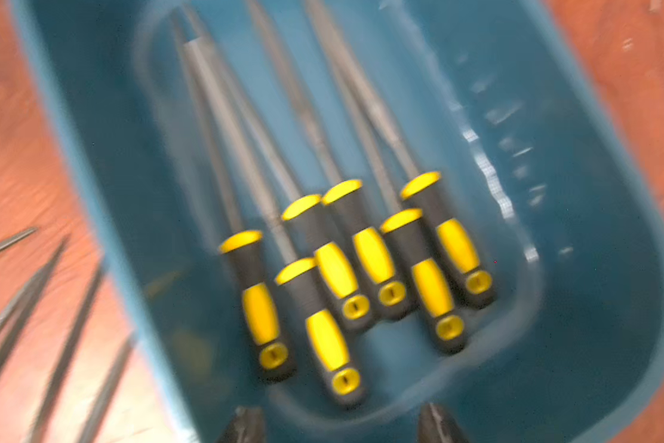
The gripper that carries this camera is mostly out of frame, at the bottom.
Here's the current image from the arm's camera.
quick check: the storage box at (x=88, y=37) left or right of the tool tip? left
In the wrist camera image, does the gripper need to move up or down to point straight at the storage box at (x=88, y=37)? up
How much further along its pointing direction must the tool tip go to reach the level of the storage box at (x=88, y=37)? 11.9 cm
